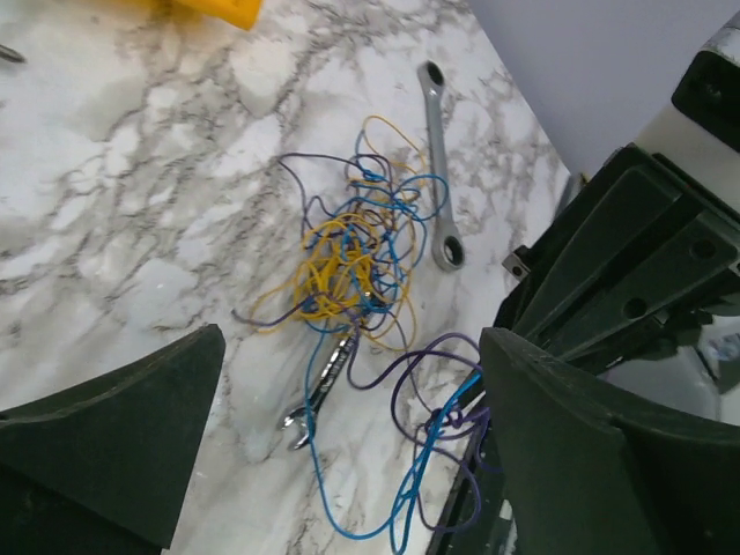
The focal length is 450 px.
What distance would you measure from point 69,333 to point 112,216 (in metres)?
0.07

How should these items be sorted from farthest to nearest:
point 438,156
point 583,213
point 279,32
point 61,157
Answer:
point 438,156 > point 279,32 > point 61,157 > point 583,213

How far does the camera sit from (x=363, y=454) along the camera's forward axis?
1.019 feet

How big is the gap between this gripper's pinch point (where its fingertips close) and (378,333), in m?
0.20

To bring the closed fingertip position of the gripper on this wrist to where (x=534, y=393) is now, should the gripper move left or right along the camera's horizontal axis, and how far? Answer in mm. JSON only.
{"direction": "right", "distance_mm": 43}

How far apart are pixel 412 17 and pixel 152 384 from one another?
513 mm

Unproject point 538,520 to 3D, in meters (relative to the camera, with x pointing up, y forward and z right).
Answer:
(-0.054, 0.102, 0.037)

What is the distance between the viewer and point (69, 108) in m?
0.24

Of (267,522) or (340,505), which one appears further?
(340,505)

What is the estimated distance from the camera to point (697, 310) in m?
0.20

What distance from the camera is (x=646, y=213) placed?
0.585 feet

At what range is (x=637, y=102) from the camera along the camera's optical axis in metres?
0.60

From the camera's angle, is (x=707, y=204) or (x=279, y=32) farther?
(x=279, y=32)

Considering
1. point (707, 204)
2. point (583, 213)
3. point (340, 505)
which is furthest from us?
point (340, 505)

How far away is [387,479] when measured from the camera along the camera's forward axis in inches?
12.56

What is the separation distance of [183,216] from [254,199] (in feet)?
0.17

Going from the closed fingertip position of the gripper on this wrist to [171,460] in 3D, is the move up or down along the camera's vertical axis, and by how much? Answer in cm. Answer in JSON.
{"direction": "down", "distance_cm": 2.5}

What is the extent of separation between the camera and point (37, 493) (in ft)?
0.21

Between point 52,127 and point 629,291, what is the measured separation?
289mm

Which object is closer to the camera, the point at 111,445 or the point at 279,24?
the point at 111,445

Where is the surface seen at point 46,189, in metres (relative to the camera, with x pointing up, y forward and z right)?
(0.047, 0.225, -0.164)

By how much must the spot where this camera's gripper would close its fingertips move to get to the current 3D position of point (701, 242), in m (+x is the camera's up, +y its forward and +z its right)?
(0.034, 0.022, 0.132)

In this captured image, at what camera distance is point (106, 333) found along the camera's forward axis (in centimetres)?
22.7

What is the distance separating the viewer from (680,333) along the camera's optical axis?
212mm

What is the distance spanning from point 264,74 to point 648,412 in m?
0.34

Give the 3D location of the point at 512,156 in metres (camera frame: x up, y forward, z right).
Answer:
(0.160, 0.572, 0.177)

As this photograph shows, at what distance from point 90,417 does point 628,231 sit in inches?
7.50
